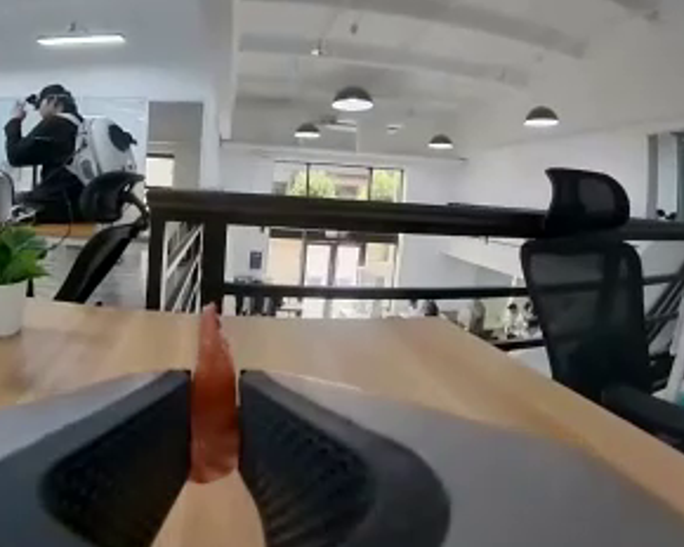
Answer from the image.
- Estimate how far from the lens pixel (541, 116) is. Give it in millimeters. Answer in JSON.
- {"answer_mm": 4760}
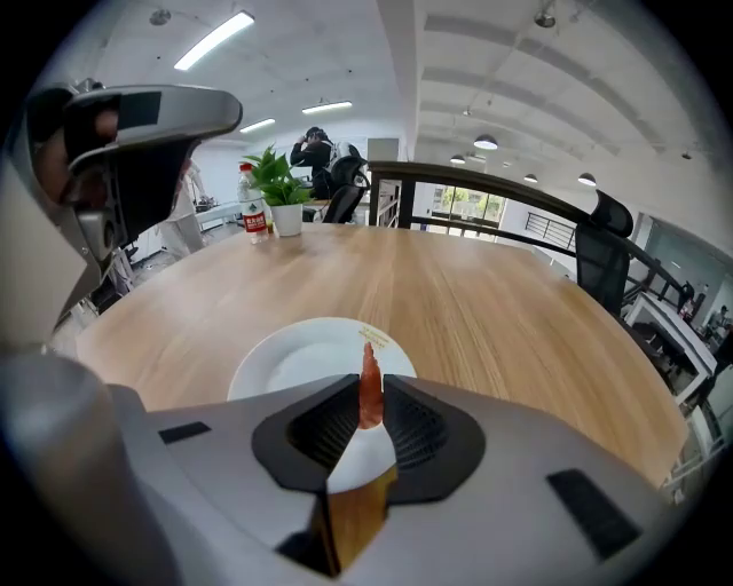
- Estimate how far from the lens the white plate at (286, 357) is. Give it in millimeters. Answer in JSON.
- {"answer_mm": 148}
